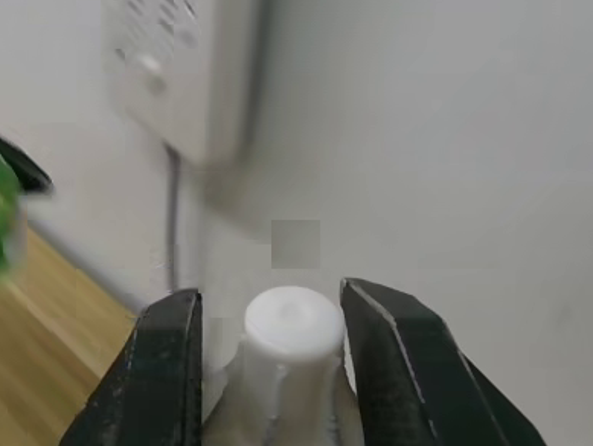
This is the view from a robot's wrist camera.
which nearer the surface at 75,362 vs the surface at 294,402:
The surface at 294,402.
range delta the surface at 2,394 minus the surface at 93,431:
0.31 m.
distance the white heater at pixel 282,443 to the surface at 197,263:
0.30 m.
